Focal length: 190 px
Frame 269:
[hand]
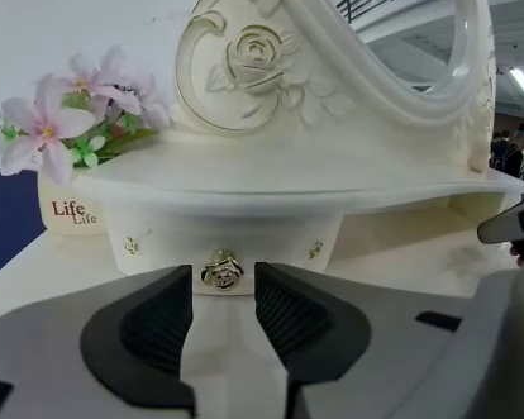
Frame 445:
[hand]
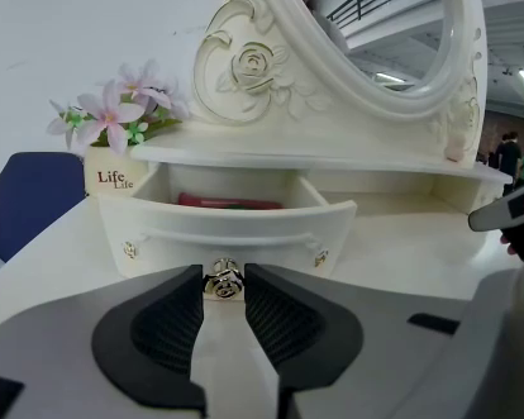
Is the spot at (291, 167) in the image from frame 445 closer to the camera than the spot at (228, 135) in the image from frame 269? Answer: yes
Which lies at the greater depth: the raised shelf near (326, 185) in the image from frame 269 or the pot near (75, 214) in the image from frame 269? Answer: the pot
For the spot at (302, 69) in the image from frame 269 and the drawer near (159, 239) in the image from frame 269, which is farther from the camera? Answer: the spot at (302, 69) in the image from frame 269
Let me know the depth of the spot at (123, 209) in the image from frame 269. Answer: about 9.6 cm
